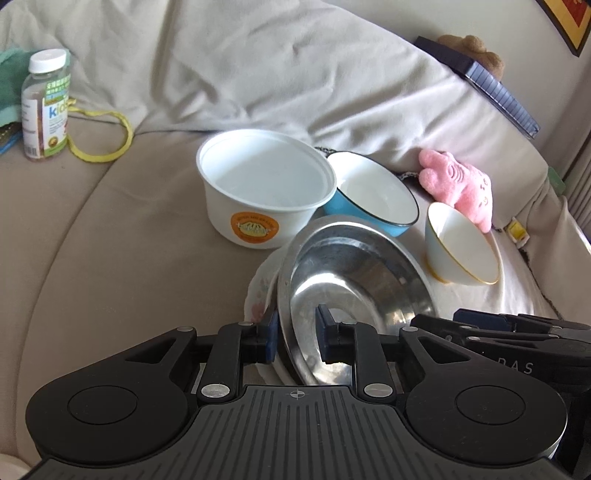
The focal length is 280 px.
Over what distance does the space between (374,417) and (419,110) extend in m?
0.581

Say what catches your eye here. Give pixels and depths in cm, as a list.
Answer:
- beige sofa cushion (111, 240): 24.8 cm

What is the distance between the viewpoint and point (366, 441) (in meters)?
0.045

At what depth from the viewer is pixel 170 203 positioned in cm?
30.2

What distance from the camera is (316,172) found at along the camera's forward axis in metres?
0.310

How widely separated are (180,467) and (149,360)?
0.045 metres

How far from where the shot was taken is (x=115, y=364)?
63 millimetres

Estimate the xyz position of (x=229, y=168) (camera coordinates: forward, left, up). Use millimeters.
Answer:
(305, 78, 87)

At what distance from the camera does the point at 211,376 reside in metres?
0.066

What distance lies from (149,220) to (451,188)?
55.6 cm

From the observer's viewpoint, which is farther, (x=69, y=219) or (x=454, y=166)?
(x=454, y=166)

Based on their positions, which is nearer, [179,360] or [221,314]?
[179,360]

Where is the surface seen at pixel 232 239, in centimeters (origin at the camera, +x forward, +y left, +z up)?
(28.6, 6.8, 0.5)

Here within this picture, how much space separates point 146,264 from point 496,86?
730mm

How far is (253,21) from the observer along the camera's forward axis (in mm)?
345

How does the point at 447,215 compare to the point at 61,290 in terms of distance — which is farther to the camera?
the point at 447,215

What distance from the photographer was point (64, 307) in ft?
0.611

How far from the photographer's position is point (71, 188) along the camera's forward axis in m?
0.272
